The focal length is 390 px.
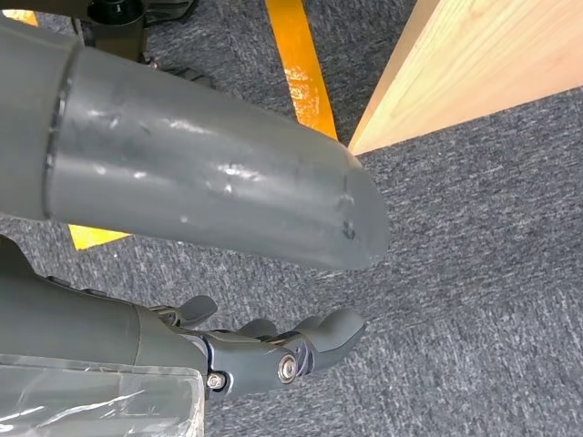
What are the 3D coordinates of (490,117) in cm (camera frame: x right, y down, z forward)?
(32.9, -16.7, 68.1)

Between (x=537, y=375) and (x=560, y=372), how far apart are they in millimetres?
36

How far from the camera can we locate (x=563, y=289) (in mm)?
683

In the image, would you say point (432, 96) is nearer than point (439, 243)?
Yes

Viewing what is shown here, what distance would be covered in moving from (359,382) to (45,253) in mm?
636

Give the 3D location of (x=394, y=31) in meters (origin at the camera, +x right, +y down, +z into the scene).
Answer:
(0.175, -0.320, 0.687)

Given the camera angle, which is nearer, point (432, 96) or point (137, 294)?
point (432, 96)

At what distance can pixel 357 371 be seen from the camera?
700 millimetres

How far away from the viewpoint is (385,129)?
0.513m

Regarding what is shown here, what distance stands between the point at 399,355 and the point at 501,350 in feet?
0.552

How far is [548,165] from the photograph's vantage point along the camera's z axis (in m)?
0.679

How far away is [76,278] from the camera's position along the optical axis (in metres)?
0.715

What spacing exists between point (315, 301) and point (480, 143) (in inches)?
15.20

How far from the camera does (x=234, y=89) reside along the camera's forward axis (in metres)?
0.692

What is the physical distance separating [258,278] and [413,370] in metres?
0.314

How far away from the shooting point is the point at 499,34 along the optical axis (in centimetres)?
26.2

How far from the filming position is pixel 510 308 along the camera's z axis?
0.686 m

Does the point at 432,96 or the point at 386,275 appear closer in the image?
the point at 432,96

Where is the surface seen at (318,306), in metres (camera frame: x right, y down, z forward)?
(0.046, 0.156, 0.700)

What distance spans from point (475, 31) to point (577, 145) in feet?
1.852

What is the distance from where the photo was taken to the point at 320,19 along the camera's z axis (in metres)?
0.688
